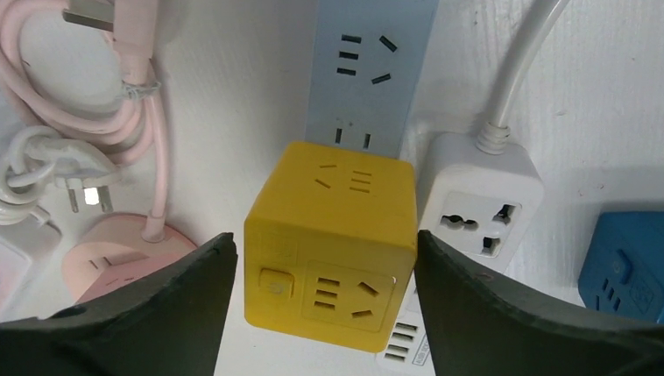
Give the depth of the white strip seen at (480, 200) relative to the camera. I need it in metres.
~0.170 metres
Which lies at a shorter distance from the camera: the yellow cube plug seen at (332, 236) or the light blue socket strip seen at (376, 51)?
The yellow cube plug
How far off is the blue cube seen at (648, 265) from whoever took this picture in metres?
~0.162 metres
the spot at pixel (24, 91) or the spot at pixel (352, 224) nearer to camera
The spot at pixel (352, 224)
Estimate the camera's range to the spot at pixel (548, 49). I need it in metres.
~0.162 metres
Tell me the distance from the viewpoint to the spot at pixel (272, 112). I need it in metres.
~0.197 metres
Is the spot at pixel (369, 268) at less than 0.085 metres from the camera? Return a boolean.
False
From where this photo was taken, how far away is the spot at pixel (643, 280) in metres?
~0.163 metres
